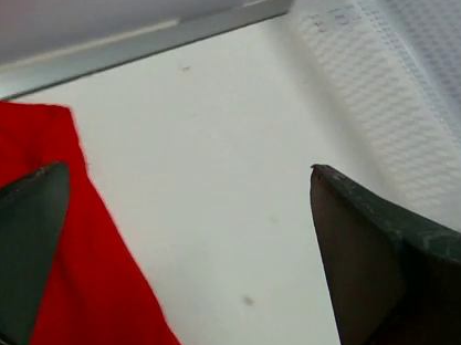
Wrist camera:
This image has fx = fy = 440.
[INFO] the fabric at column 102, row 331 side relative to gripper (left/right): left
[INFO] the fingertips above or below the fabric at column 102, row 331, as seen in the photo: above
